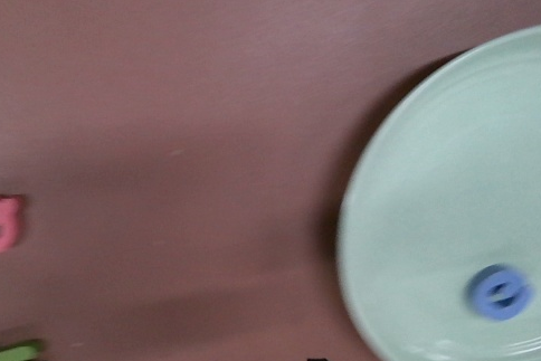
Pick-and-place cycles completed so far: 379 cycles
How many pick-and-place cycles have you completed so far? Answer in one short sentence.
I have completed 379 pick-and-place cycles so far.

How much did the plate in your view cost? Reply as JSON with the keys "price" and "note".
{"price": null, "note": "The photo can't show what the plate cost."}

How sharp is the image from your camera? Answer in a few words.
Somewhat blurry and soft.

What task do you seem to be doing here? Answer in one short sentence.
I seem to be moving small colourful pieces to or from a plate.

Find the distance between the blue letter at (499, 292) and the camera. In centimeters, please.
24.0 centimeters

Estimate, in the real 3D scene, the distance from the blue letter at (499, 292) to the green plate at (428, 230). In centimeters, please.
5.4 centimeters

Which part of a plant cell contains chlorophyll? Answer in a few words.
The chloroplasts.

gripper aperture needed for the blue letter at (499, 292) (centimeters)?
3.1 centimeters

